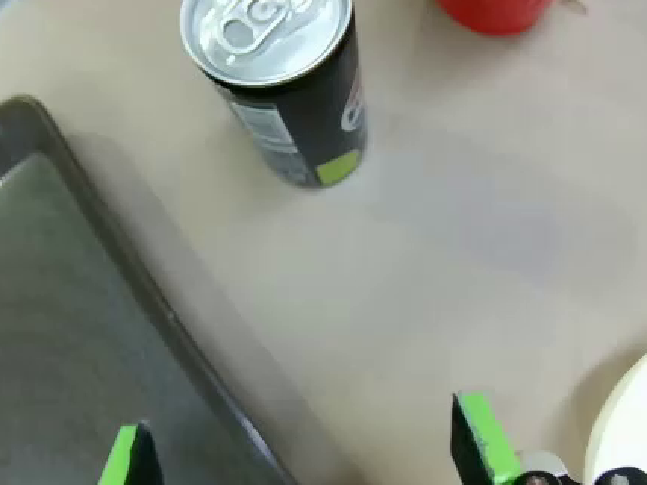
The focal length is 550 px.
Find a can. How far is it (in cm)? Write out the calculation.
Pixel: (268, 11)
Opposite edges: (230, 103), (353, 15)
Size in the image = √((353 − 230)² + (103 − 15)²) = 151 px
Actual size ≈ 4.5 cm
Depth = focal length × actual size ÷ size in the image = 550 × 4.5 ÷ 151 = 16.4 cm
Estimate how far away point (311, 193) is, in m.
0.245
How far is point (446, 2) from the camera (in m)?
0.243
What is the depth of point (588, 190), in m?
0.225
